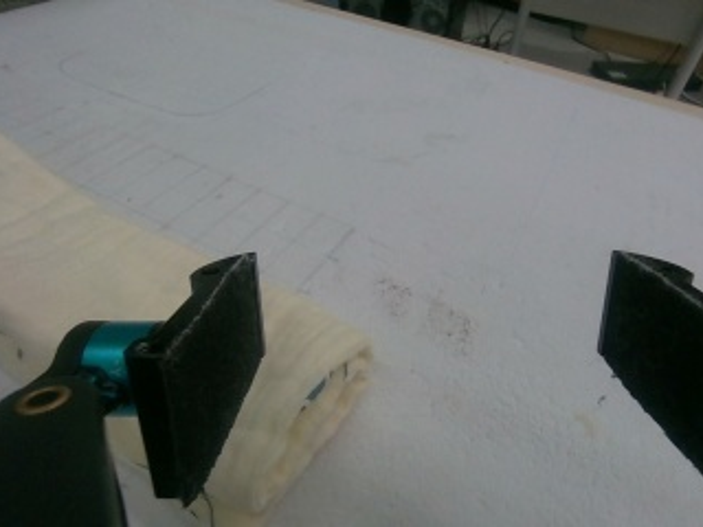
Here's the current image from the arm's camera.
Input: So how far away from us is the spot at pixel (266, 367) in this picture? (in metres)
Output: Somewhere near 0.151 metres.
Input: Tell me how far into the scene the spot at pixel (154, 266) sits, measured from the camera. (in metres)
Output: 0.190 metres.
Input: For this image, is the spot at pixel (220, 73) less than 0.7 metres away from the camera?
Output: yes
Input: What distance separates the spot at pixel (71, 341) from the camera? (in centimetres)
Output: The camera is 7.9 centimetres from the spot at pixel (71, 341).
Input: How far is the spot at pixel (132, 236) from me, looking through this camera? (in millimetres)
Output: Roughly 201 millimetres from the viewpoint.
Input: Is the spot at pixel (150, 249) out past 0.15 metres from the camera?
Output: yes
